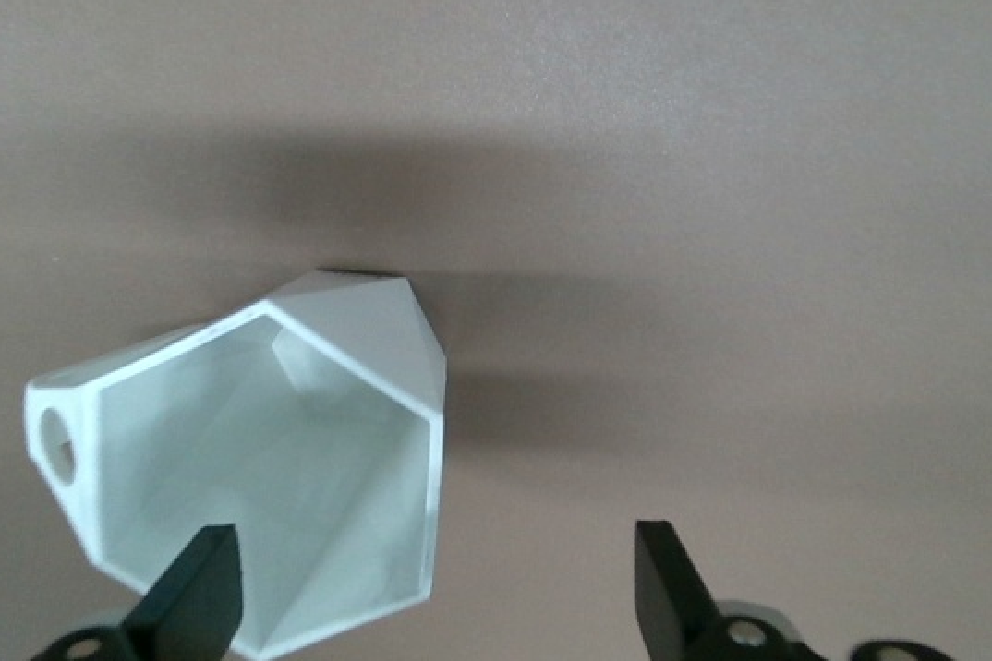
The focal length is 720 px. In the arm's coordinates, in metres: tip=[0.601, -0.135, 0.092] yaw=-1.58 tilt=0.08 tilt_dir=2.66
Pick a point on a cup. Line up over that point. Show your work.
Cup: pixel (259, 453)
Spot straight below the gripper: (439, 528)
Gap right in the picture ~ -0.060 m
Gap up in the picture ~ -0.005 m (measured in the arm's xy plane; from this camera angle, the point appears above the landing spot)
Picture right, in the arm's axes = (cos(yaw), sin(yaw)) = (cos(-1.58), sin(-1.58)) = (-0.009, -1.000)
Picture up, in the arm's axes = (-sin(yaw), cos(yaw)) = (1.000, -0.009)
Move = gap right * picture right + gap up * picture up = -0.060 * (-0.009, -1.000) + (-0.005) * (1.000, -0.009) = (-0.004, 0.060) m
New position = tip + move = (0.601, -0.135) + (-0.004, 0.060) = (0.597, -0.075) m
Distance to move = sqrt((-0.004)**2 + 0.060**2) = 0.060 m
Already lined up (within 0.02 m)? 0.060 >= 0.02, so no
